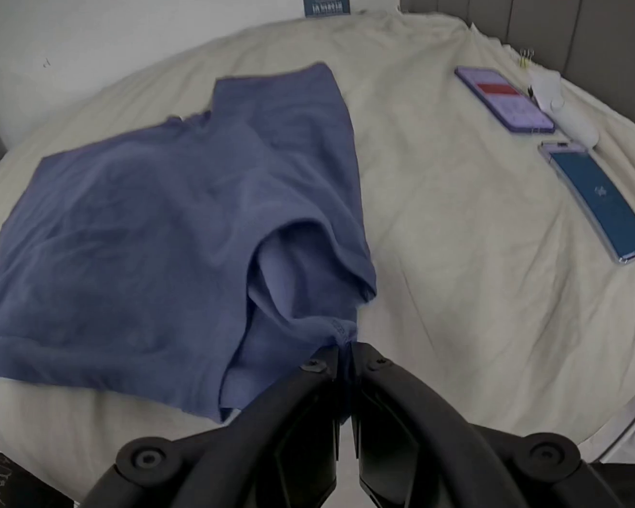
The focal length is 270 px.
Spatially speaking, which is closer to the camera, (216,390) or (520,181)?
(216,390)

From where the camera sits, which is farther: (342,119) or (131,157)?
(131,157)

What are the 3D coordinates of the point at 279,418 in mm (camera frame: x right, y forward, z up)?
(-11, 64, -43)

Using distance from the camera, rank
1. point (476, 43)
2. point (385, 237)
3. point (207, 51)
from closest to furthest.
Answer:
point (385, 237), point (476, 43), point (207, 51)

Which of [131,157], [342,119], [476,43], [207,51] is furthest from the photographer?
[207,51]

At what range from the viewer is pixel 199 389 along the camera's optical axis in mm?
139

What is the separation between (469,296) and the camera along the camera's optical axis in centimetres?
14.4

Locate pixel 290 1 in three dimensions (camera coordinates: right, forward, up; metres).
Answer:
(-0.134, 0.723, 0.929)

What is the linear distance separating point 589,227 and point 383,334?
19.0 cm

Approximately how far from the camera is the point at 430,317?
14.3cm

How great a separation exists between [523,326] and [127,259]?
0.286 metres

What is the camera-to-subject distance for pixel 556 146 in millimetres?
193

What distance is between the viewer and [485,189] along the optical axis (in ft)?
0.604

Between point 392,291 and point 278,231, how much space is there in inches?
3.05

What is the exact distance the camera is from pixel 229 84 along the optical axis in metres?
0.327

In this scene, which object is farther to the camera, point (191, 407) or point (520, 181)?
point (520, 181)

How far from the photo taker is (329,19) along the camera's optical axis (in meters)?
0.665

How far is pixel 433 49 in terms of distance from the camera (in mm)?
348

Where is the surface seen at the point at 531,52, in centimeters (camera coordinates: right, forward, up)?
(34.9, 27.0, 33.1)

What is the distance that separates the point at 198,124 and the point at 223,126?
50mm

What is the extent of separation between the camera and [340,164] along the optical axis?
0.670 ft

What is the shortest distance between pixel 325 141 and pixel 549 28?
42.5 centimetres

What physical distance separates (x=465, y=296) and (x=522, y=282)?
43mm
